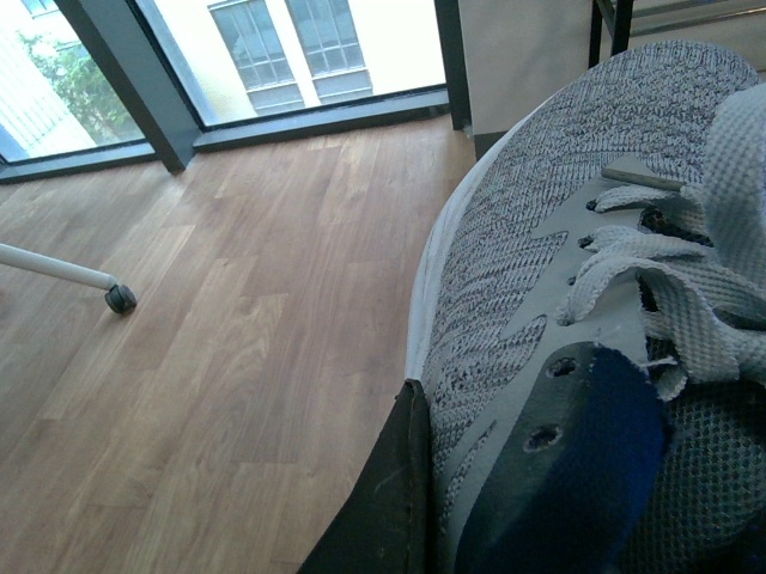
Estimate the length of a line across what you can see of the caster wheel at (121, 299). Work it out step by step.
True span ≈ 6.3 cm
Endpoints: (111, 289), (132, 310)
Span in pixels = √((132 − 111)² + (310 − 289)²) = 30 px
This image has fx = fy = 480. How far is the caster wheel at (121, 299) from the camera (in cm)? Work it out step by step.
Distance = focal length × true span ÷ span in pixels = 480 × 6.3 ÷ 30 = 100.8 cm
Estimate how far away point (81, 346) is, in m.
0.981
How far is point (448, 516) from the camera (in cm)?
7.0
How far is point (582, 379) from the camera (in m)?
0.065
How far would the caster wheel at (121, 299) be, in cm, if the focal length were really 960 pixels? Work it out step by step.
Distance = focal length × true span ÷ span in pixels = 960 × 6.3 ÷ 30 = 201.6 cm
